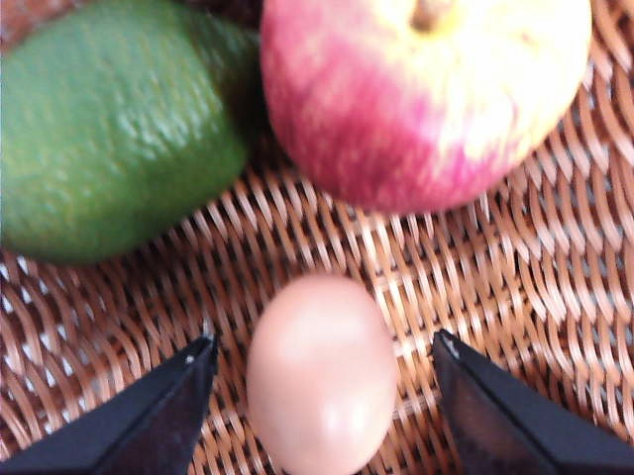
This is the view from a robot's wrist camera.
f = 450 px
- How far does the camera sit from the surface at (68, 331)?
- 13.2 centimetres
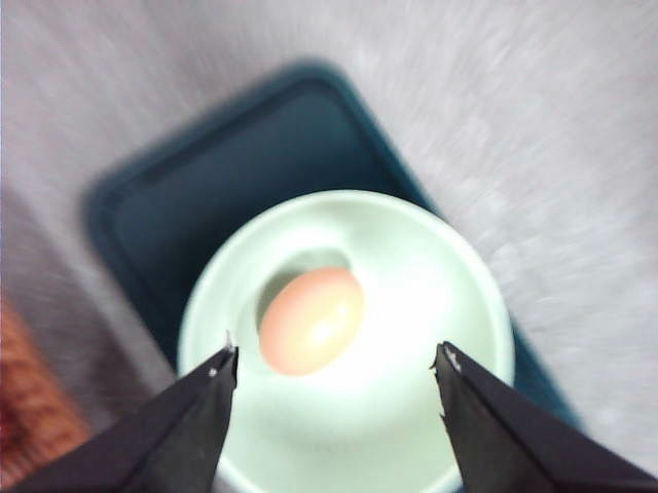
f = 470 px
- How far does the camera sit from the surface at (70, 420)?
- 18.4 centimetres
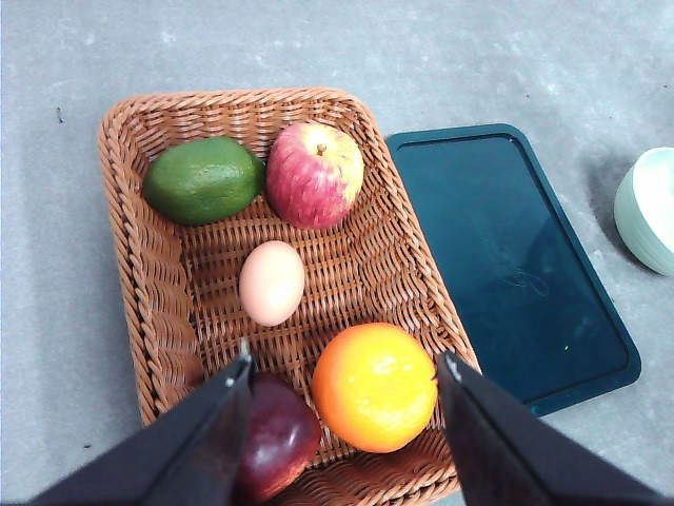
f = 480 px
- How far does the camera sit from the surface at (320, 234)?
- 38.4 centimetres
